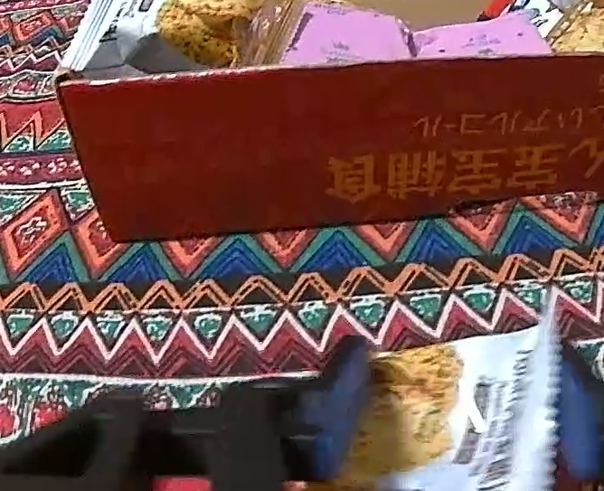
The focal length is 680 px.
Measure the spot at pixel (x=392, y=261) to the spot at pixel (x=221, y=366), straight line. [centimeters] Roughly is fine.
7 centimeters
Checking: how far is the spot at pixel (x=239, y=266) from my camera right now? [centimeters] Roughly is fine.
24 centimeters
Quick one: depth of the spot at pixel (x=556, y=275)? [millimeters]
221 millimeters
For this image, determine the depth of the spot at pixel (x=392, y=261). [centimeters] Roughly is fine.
23 centimeters
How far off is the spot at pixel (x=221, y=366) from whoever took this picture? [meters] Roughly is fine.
0.21 meters
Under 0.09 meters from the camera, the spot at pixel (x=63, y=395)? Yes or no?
no
